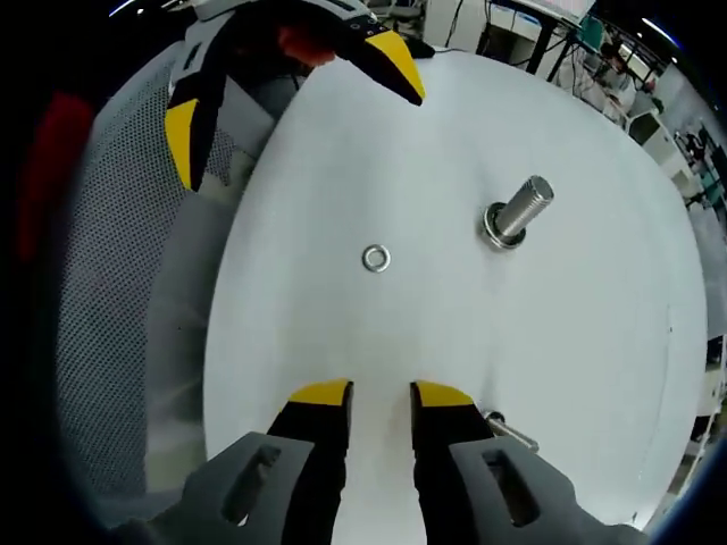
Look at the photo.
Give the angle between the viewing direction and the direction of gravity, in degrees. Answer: 17
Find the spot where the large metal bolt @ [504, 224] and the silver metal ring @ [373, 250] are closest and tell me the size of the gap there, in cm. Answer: 6.7
